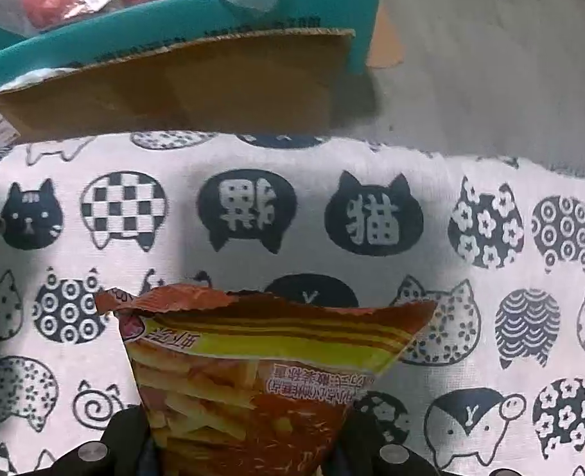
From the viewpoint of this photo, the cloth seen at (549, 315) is 15 centimetres away.
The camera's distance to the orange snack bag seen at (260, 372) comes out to 8 centimetres.
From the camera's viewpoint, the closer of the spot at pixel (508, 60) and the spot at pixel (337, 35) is the spot at pixel (337, 35).
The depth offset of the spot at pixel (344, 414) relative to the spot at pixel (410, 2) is -69 centimetres.
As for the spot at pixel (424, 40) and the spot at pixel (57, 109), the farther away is the spot at pixel (424, 40).
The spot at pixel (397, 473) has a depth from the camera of 7 centimetres.
